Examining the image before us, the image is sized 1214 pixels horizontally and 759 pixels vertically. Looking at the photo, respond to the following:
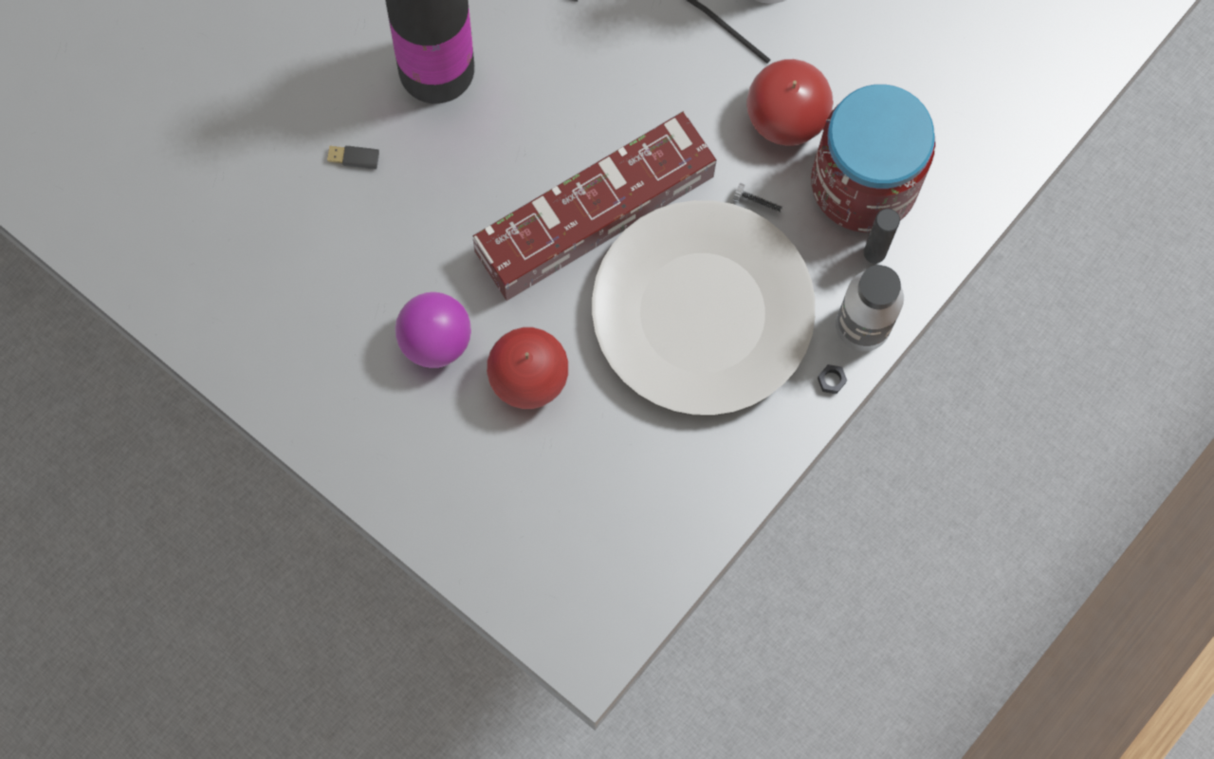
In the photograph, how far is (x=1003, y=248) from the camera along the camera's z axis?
2790mm

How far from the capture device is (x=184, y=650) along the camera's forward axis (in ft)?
8.714

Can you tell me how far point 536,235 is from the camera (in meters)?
1.791

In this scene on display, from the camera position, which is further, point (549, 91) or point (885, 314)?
point (549, 91)

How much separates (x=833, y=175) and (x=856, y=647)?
1020 millimetres

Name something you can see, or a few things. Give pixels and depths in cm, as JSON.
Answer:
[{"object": "plate", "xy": [704, 307], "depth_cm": 181.7}, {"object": "bolt", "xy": [754, 198], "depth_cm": 183.5}]

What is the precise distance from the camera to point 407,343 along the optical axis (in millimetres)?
1765

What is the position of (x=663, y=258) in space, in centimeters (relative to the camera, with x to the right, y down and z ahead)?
(4.3, -9.2, 182.4)

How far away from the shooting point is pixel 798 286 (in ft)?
5.934

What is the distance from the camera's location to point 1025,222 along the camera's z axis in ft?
9.182

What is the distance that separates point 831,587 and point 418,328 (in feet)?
3.418

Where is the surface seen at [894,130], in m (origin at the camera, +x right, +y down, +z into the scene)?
(0.210, -0.181, 1.743)

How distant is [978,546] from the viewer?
269.9 centimetres

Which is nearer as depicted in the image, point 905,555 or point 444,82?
point 444,82

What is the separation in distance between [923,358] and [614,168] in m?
1.023

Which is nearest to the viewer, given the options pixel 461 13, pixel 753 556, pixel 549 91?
pixel 461 13

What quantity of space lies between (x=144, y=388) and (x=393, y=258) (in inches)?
38.60

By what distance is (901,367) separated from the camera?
2751 millimetres
